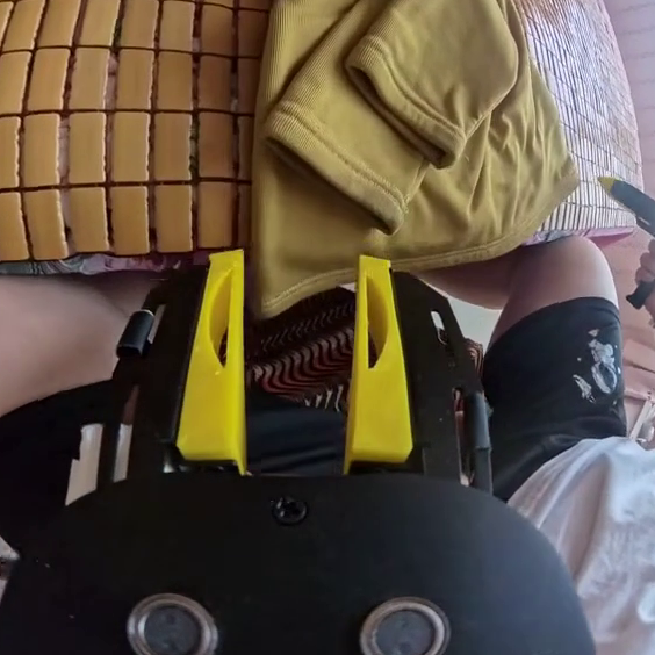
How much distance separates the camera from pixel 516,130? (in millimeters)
~304 millimeters
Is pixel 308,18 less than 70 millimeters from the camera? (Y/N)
N
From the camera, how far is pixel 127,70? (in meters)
~0.139 meters
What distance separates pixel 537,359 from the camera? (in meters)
~0.411 meters
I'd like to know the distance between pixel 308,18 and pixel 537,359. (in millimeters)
~475 millimeters
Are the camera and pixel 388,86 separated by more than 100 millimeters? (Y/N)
Y
